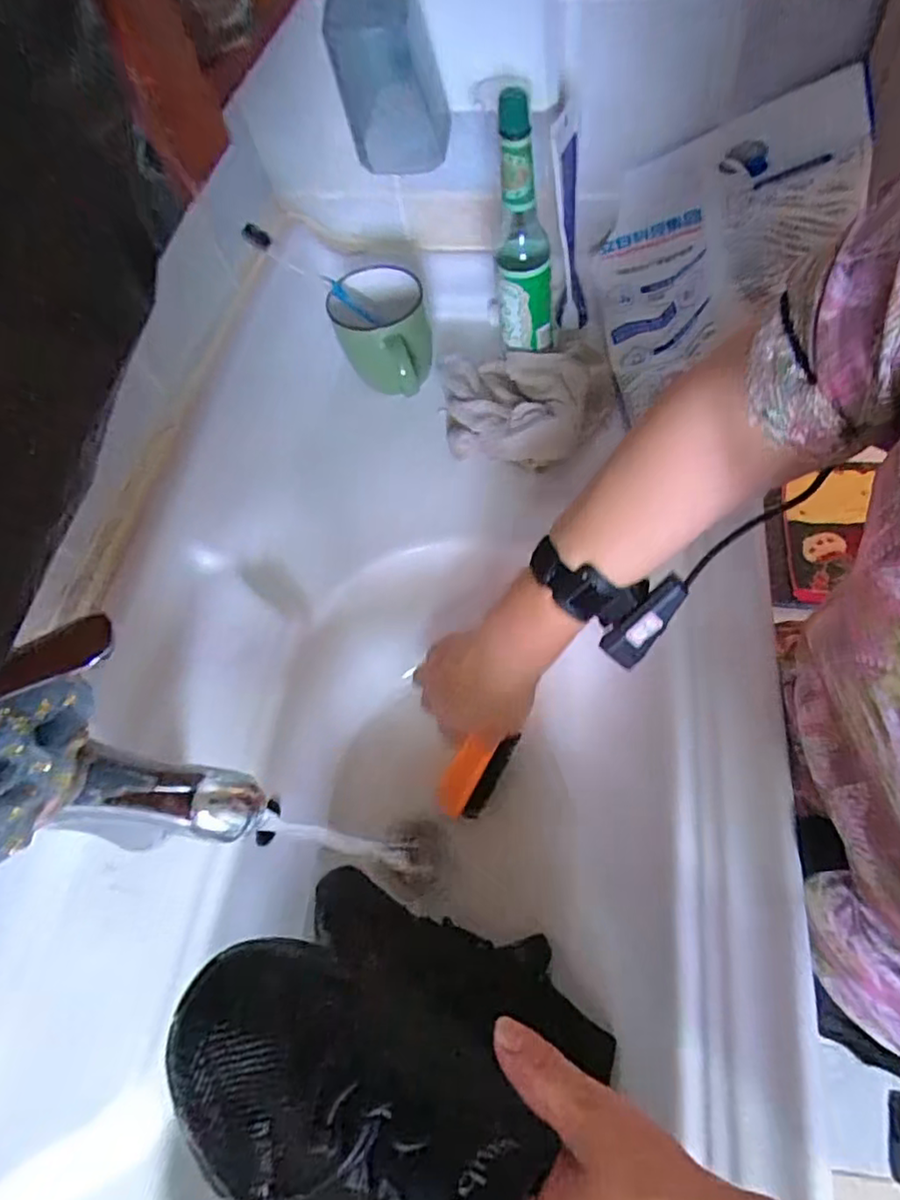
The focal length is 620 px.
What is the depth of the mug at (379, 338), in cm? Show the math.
Edge pixels: (380, 263), (380, 393)
Actual span ≈ 12.1 cm
Span in the image = 393 - 263 = 130 px
Depth = focal length · actual span / span in the image = 620 · 12.1 / 130 = 57.7 cm
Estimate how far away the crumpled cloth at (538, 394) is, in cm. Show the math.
Edge pixels: (444, 399), (615, 399)
Actual span ≈ 15.8 cm
Span in the image = 615 - 444 = 171 px
Depth = focal length · actual span / span in the image = 620 · 15.8 / 171 = 57.3 cm
